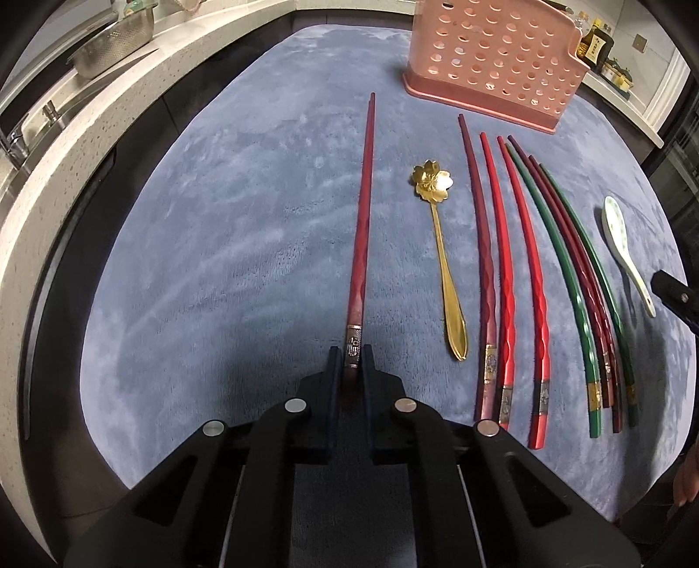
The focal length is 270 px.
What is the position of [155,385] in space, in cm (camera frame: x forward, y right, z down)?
(11.3, -10.8, 5.7)

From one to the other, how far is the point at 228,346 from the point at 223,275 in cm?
4.0

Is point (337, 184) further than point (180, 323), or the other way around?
point (337, 184)

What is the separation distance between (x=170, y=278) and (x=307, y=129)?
0.148 metres

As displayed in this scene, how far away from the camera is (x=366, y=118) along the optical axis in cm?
19.1

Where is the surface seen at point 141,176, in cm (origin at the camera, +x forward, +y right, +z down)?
(22.3, -24.1, -12.4)

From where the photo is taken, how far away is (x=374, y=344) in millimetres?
125

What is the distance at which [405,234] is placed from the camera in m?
0.148

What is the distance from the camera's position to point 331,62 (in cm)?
24.2

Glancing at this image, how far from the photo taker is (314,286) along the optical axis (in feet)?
0.444

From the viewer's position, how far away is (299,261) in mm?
140

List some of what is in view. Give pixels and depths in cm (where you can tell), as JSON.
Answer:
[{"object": "metal strainer bowl", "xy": [114, 44]}, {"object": "gold spoon", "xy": [441, 258], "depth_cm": 14.3}]

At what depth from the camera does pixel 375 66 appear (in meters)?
0.240

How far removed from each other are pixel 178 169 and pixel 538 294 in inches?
10.77

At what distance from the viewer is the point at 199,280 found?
0.135 m

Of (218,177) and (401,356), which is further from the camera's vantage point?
(218,177)

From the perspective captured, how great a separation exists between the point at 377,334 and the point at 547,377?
101 millimetres

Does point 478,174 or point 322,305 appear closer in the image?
point 322,305
